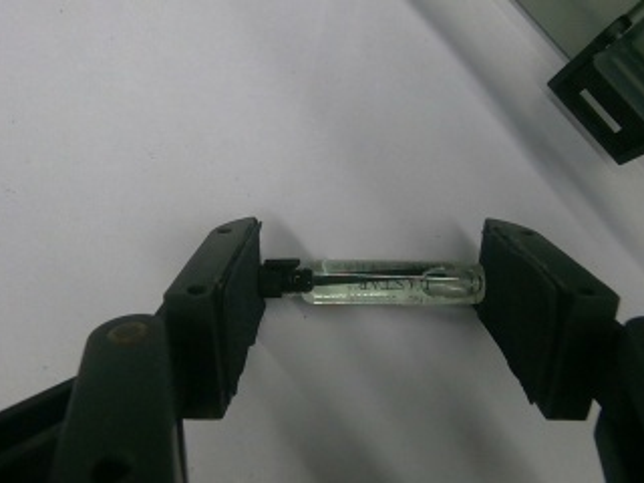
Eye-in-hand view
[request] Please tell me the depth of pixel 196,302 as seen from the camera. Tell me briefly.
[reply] Roughly 6.7 cm.
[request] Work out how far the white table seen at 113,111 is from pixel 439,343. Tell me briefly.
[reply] Looks like 10.1 cm.
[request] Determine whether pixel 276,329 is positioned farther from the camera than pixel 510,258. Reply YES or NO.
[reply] YES.
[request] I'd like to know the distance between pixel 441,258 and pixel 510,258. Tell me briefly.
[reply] approx 2.9 cm
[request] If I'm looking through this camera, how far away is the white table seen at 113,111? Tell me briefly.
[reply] Maybe 11.3 cm.
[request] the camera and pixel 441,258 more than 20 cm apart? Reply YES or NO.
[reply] NO.
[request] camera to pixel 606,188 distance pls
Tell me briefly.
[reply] Somewhere near 10.8 cm.
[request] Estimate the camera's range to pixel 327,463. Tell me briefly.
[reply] Estimated at 10.5 cm.
